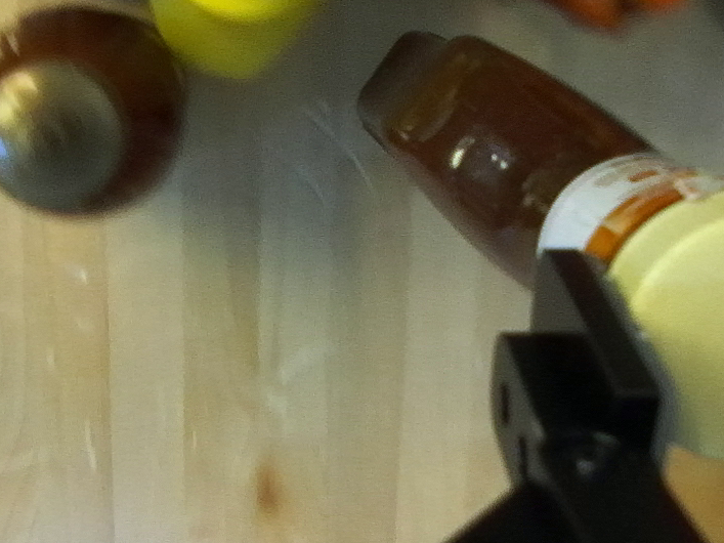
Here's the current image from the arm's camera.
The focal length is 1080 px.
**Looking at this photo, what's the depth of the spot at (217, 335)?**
0.402 m

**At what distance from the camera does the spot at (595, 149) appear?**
0.201 m

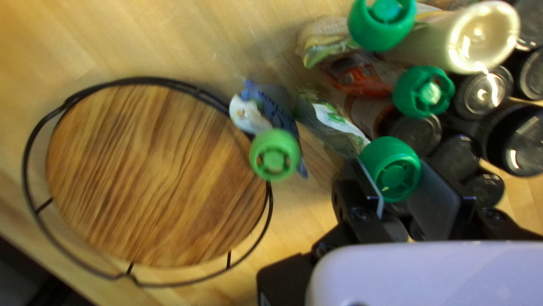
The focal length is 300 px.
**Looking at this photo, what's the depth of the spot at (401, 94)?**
0.179 m

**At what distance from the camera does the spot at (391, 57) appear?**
0.229 m

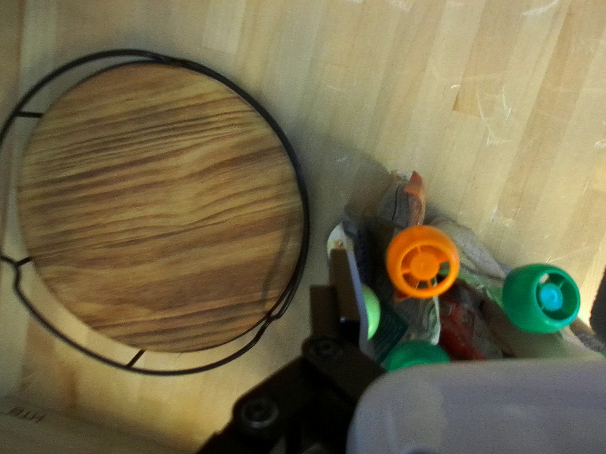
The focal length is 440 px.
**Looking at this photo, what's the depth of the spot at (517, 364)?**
0.082 m

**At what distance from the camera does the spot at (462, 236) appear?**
0.298 m

